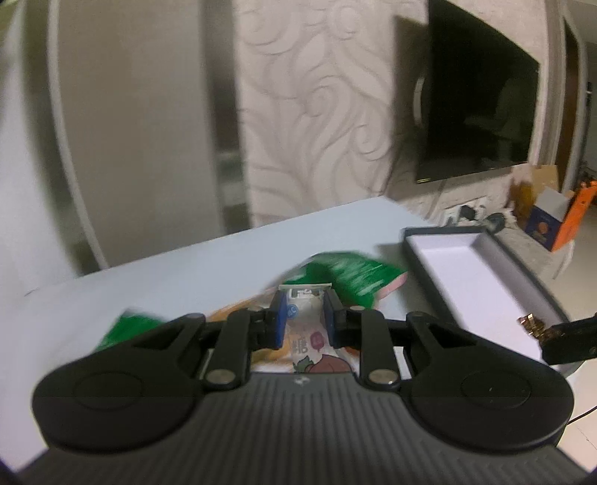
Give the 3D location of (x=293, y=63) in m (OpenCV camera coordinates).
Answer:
(-0.017, -0.342, 0.495)

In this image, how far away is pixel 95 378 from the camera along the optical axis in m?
0.049

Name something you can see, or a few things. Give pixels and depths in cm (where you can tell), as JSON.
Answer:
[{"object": "white snack packet", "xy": [310, 336]}, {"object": "box", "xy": [474, 276], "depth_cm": 35.6}, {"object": "pale table", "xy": [187, 276], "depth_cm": 37.7}, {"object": "dark television", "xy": [478, 112], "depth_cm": 68.0}]

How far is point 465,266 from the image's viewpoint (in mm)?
377

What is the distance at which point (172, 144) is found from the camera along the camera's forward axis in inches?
16.78

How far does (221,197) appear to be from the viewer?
51.2 cm

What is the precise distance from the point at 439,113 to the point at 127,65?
701 mm

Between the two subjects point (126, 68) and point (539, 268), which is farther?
point (539, 268)

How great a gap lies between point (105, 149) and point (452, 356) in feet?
1.695

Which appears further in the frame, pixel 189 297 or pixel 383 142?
pixel 383 142

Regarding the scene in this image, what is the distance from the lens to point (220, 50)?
0.380 m

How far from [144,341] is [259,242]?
37.9cm

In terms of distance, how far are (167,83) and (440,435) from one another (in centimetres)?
50.4

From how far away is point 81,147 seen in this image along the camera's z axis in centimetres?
34.6

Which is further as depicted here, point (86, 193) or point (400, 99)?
point (400, 99)

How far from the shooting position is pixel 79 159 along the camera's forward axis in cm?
35.3

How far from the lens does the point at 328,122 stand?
1.949 ft

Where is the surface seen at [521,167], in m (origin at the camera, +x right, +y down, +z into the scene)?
(1.231, -0.356, 1.167)
